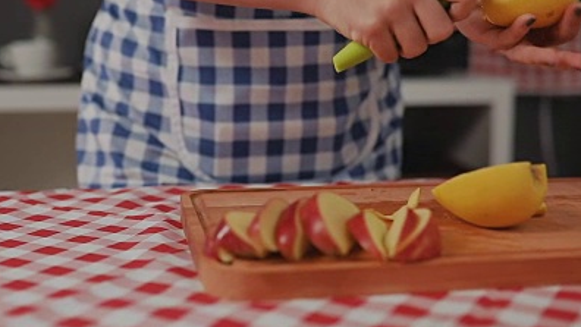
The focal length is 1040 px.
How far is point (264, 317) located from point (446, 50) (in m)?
2.19

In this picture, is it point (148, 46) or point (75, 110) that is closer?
point (148, 46)

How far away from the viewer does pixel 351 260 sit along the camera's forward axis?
0.80 m

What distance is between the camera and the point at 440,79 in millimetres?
2503

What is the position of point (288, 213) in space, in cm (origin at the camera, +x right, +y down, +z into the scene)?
(0, 4, 80)

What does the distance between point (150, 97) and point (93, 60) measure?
135mm

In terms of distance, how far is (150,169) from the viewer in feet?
4.42

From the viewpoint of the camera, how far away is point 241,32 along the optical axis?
132 centimetres

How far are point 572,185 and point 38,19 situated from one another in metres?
1.81

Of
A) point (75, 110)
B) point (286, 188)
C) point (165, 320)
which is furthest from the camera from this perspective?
point (75, 110)

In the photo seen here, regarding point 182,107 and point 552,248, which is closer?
point 552,248

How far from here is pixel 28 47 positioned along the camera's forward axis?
2.48m

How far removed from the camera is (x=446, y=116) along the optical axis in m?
2.74

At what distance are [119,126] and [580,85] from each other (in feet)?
6.17

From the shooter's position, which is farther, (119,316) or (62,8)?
(62,8)

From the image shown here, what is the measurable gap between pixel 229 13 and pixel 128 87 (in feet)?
0.58

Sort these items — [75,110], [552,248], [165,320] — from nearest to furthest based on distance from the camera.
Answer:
[165,320] < [552,248] < [75,110]

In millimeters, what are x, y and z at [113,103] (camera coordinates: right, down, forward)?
(-236, -80, 1382)

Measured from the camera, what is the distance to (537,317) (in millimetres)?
736

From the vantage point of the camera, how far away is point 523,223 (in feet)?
3.04

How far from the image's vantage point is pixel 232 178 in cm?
134

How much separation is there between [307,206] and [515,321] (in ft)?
0.58

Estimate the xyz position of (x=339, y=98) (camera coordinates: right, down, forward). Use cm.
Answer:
(7, -9, 139)
